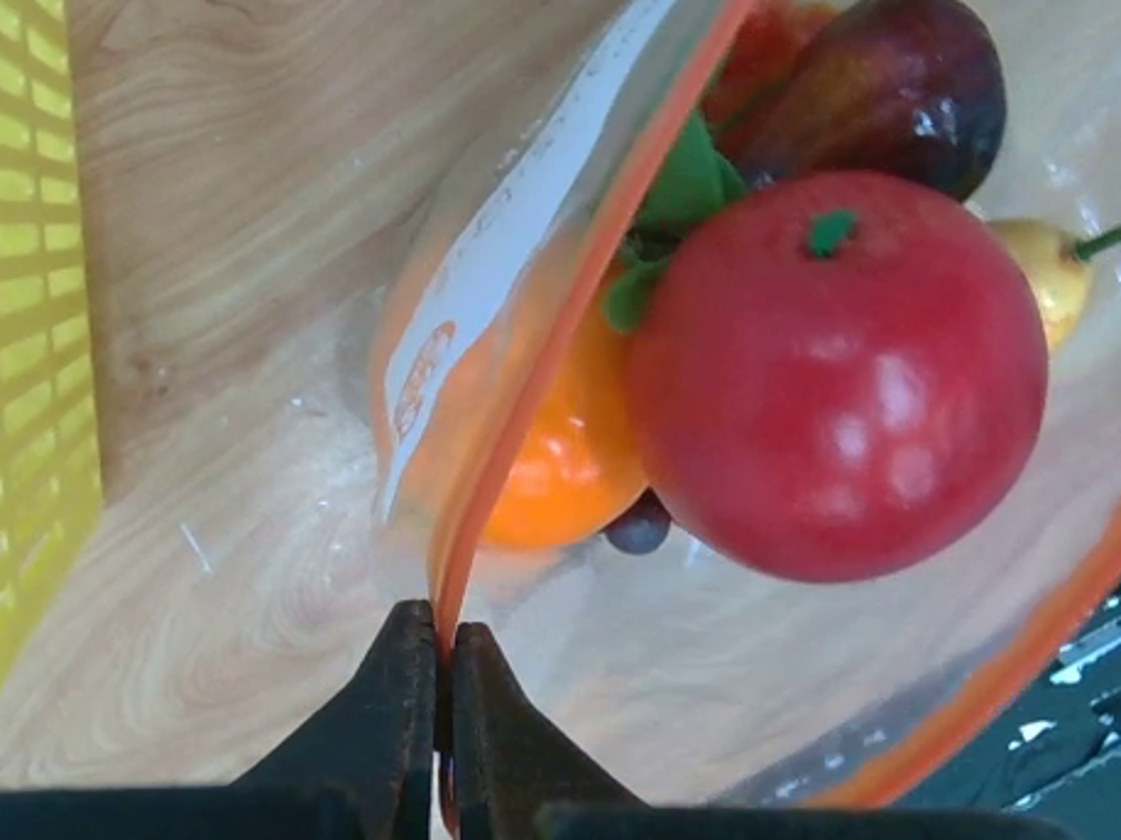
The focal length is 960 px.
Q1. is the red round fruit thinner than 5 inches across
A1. Yes.

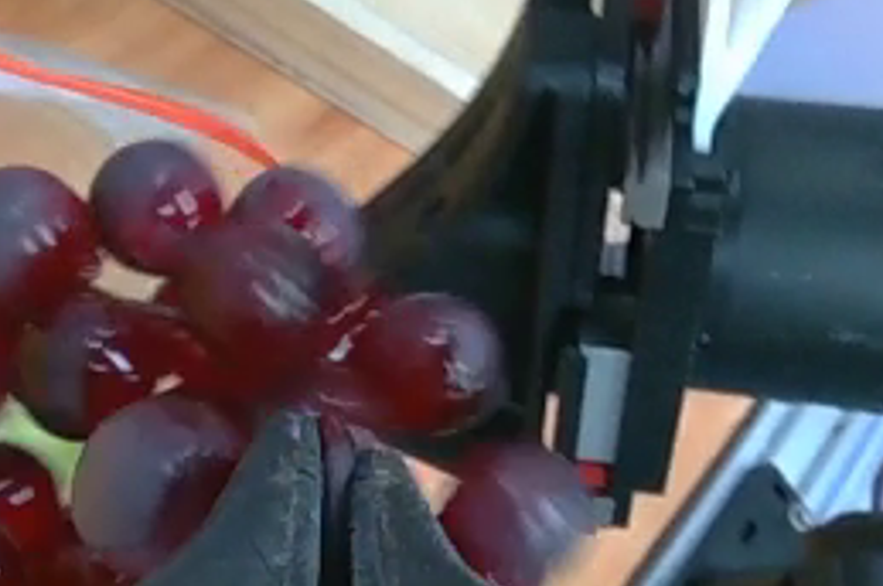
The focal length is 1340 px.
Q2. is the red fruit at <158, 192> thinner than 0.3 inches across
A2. No.

